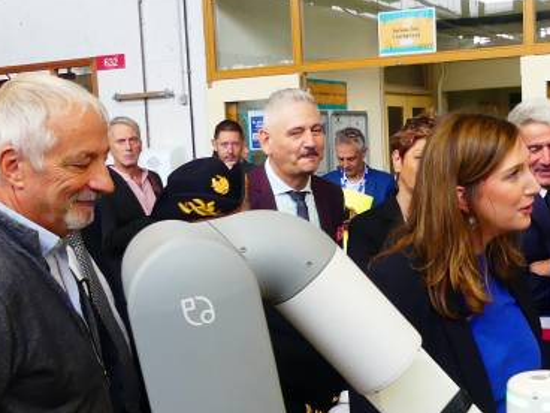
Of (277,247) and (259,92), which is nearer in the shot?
(277,247)

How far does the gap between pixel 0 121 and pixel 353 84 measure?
6065mm

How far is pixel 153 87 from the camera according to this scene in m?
6.02

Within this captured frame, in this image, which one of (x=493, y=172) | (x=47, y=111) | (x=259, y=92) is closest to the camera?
(x=47, y=111)

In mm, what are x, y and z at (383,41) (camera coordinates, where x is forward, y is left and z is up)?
(5222, -746, 1121)

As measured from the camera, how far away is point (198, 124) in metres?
5.90

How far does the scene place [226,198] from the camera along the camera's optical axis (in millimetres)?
1279

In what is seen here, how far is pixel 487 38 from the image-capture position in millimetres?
5029

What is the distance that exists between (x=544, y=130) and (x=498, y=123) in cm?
124

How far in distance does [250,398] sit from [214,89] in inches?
209

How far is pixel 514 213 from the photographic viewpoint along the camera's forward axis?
1297 millimetres

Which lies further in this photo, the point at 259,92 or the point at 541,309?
the point at 259,92

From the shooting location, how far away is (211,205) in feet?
4.11

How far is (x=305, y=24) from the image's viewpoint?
551 centimetres

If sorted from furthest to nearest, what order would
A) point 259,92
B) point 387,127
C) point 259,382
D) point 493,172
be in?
point 387,127, point 259,92, point 493,172, point 259,382

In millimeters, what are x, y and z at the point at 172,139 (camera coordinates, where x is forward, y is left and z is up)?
(5966, 772, 502)

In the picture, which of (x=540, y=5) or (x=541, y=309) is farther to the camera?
(x=540, y=5)

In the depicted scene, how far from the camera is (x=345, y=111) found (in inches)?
256

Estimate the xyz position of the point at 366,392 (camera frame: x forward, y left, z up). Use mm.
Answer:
(657, -81, -164)

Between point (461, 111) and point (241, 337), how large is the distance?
97cm

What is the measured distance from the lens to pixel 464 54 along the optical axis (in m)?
4.94

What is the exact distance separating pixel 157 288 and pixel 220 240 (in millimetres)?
63

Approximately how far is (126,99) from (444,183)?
501 cm
